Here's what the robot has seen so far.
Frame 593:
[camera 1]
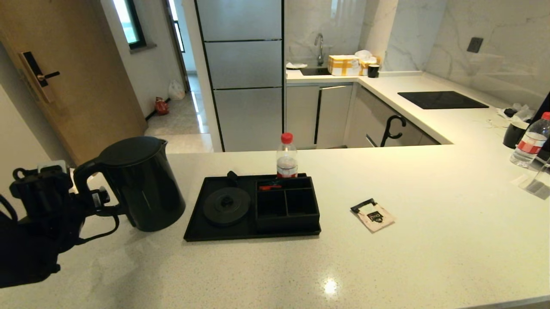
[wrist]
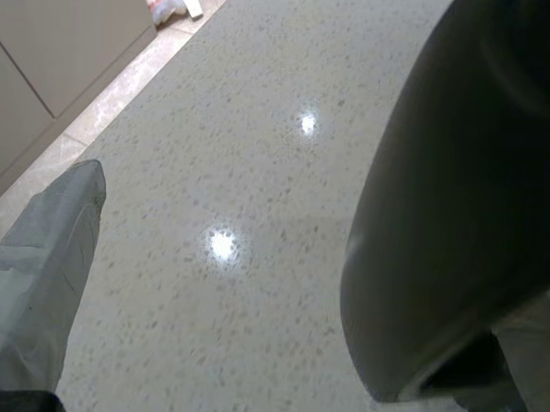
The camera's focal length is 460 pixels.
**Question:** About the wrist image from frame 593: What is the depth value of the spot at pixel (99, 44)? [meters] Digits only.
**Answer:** 1.51

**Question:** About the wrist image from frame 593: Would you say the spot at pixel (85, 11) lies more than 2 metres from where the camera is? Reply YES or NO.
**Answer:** NO

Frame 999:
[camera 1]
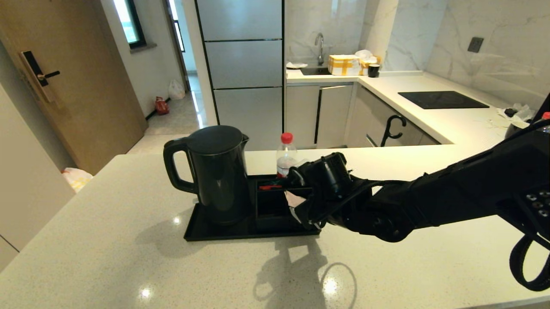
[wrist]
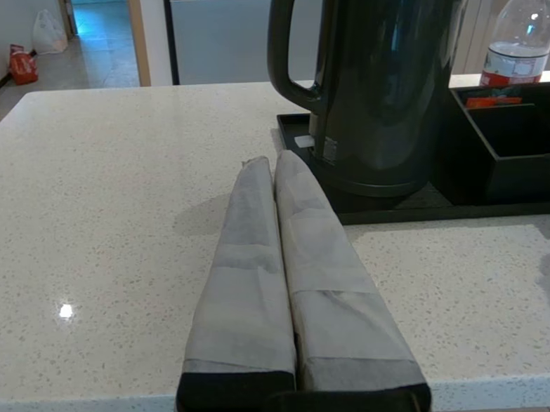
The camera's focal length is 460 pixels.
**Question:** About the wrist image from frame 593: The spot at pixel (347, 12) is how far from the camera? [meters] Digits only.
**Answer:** 0.38

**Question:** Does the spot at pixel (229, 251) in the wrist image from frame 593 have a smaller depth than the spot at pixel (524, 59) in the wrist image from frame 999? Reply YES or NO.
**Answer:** YES

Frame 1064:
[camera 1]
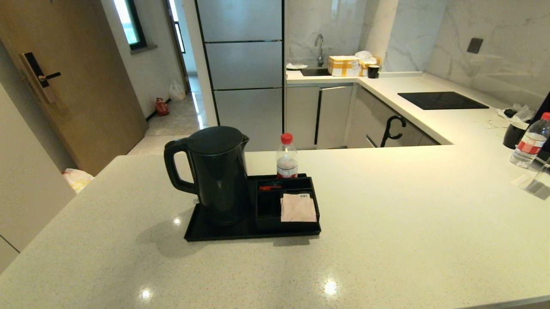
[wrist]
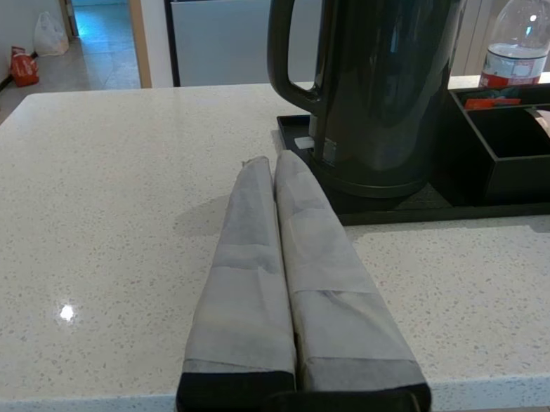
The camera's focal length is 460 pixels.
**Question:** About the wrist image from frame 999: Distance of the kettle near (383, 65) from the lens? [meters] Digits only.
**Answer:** 0.44

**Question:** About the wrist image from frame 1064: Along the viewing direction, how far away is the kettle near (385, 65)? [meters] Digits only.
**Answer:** 0.44

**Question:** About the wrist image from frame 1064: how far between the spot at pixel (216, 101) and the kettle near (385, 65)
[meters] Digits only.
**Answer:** 0.36

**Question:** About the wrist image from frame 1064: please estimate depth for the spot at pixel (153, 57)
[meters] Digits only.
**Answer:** 2.01

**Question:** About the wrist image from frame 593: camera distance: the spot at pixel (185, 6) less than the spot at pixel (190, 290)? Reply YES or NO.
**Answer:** NO

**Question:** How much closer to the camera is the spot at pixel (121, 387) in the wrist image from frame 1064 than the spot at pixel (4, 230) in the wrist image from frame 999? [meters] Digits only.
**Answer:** 0.13

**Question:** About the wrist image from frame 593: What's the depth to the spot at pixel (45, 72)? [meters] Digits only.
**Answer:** 1.37

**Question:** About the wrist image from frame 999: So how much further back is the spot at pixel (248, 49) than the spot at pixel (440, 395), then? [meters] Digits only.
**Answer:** 1.60

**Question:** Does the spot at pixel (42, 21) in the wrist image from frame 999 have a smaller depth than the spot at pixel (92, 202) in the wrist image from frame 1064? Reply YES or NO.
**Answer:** NO

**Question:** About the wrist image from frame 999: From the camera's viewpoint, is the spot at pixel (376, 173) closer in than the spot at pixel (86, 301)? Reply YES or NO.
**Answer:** NO

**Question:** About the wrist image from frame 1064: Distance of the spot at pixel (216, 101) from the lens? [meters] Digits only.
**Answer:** 0.74

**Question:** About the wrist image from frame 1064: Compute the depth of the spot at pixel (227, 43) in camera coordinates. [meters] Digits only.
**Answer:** 1.92

